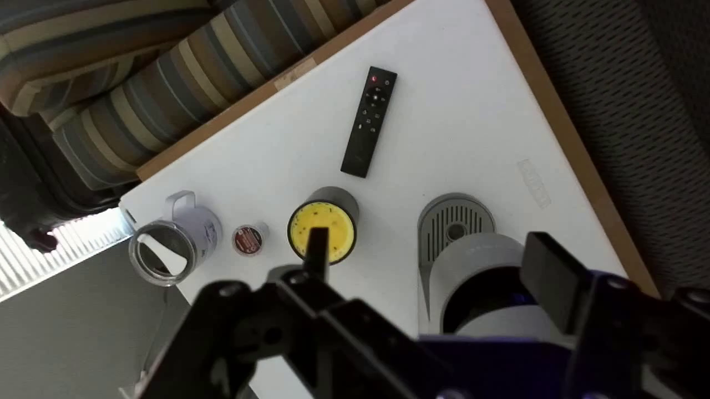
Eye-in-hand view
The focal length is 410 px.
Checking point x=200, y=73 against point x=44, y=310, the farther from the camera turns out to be point x=44, y=310.
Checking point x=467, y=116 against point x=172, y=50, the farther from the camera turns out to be point x=172, y=50.
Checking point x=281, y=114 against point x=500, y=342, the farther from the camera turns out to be point x=281, y=114.
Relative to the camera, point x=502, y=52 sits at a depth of 54.8 cm.
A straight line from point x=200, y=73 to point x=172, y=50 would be 7.2 cm long.
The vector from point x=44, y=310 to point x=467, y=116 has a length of 98.0 cm.
